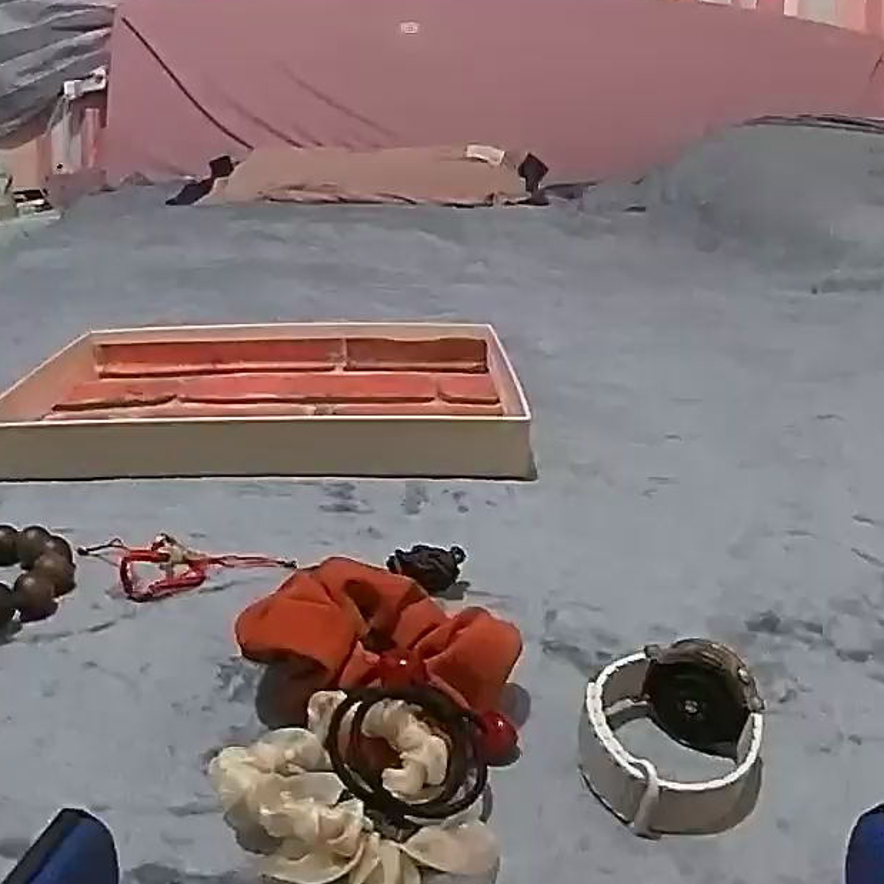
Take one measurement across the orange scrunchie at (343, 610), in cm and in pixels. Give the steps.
Real size ≈ 8.7 cm
Edge pixels: (266, 596), (507, 680)
Size in pixels = √((507 − 266)² + (680 − 596)²) = 255 px
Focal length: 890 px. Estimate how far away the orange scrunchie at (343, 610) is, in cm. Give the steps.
Depth = focal length × real size / size in pixels = 890 × 8.7 / 255 = 30.4 cm
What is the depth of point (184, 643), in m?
0.334
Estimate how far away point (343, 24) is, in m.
1.825
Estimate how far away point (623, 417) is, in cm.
59.7
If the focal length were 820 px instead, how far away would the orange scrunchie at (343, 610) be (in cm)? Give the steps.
Depth = focal length × real size / size in pixels = 820 × 8.7 / 255 = 28.0 cm
